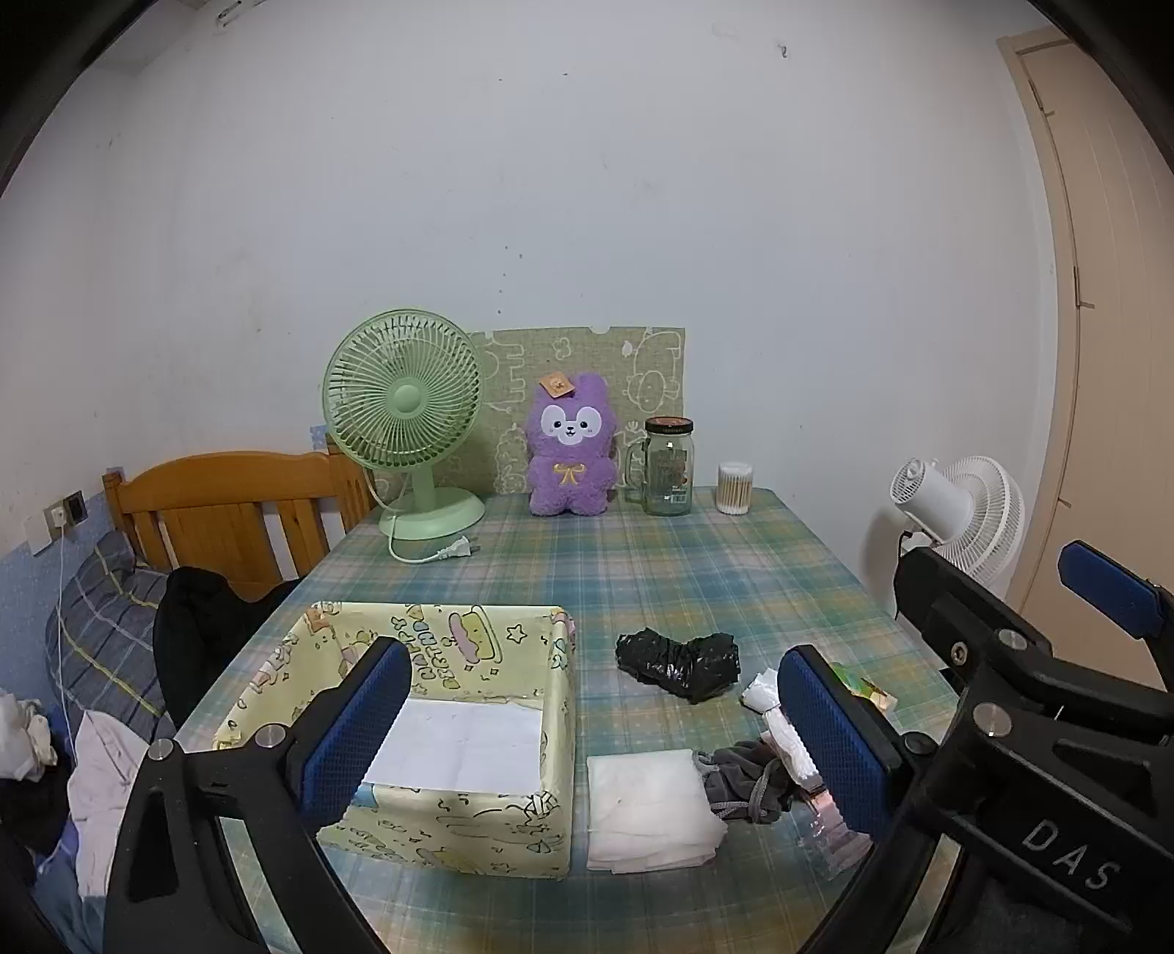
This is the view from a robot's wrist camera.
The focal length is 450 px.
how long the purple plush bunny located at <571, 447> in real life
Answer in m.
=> 0.212 m.
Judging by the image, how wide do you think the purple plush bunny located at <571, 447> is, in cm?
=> 13.0 cm.
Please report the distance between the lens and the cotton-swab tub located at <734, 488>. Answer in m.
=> 0.665 m.
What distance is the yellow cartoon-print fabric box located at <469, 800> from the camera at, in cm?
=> 15.7 cm.
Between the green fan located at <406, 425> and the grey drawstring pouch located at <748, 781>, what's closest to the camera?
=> The grey drawstring pouch.
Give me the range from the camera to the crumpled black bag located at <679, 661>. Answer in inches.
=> 13.5 in.
